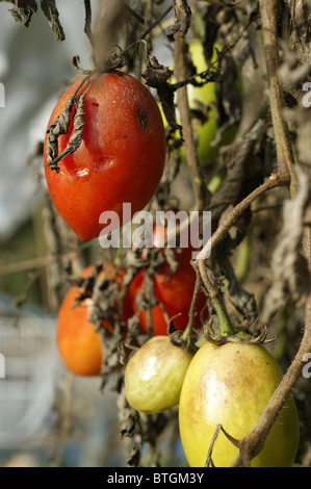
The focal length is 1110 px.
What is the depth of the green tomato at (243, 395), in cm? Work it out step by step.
Edge pixels: (229, 342), (229, 466)
Actual span ≈ 4.7 cm
Apparent span = 466 - 342 = 124 px
Distance = focal length * actual span / apparent span = 1110 * 4.7 / 124 = 42.1 cm
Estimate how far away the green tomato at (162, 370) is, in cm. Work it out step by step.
Edge pixels: (157, 336), (157, 413)
Actual span ≈ 3.2 cm
Apparent span = 413 - 336 = 77 px
Distance = focal length * actual span / apparent span = 1110 * 3.2 / 77 = 46.1 cm
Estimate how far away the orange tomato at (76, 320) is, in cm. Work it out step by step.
Edge pixels: (104, 264), (77, 375)
Actual span ≈ 6.3 cm
Apparent span = sqrt((104 - 77)^2 + (375 - 264)^2) = 114 px
Distance = focal length * actual span / apparent span = 1110 * 6.3 / 114 = 61.3 cm
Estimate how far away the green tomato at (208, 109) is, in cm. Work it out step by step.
Edge pixels: (196, 39), (216, 157)
Actual span ≈ 6.4 cm
Apparent span = sqrt((216 - 196)^2 + (157 - 39)^2) = 120 px
Distance = focal length * actual span / apparent span = 1110 * 6.4 / 120 = 59.2 cm
